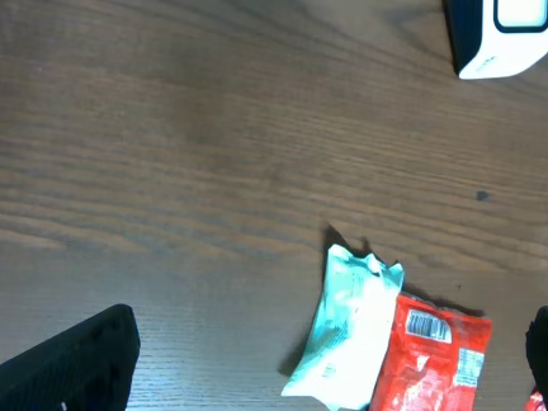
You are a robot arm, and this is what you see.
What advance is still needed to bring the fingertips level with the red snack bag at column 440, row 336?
About 19.7 cm

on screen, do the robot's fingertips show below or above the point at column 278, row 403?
Above

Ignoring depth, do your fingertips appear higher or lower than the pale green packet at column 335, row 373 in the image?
Higher

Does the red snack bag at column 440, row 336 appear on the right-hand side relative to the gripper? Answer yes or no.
Yes

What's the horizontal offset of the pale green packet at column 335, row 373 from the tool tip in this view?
Right 0.6 cm

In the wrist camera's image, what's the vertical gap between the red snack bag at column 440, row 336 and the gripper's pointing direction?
Down 21.1 cm

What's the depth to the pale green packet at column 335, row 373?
About 33.6 cm

